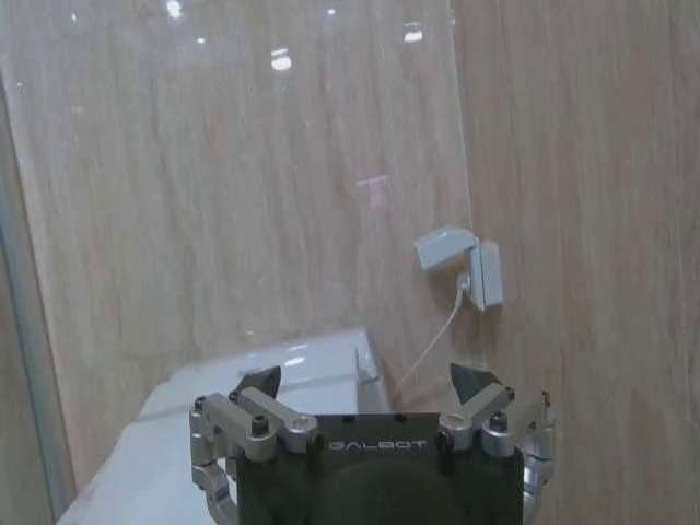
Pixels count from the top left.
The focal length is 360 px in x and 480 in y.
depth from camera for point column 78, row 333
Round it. Approximately 84 cm.
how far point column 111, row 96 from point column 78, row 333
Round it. Approximately 43 cm.
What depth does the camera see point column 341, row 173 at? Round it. Approximately 82 cm.
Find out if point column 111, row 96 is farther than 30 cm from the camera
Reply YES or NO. YES.
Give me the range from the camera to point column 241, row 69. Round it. Approximately 80 cm.
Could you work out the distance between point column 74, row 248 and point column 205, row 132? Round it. Approximately 38 cm.
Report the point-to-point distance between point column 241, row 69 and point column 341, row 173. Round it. Approximately 29 cm.
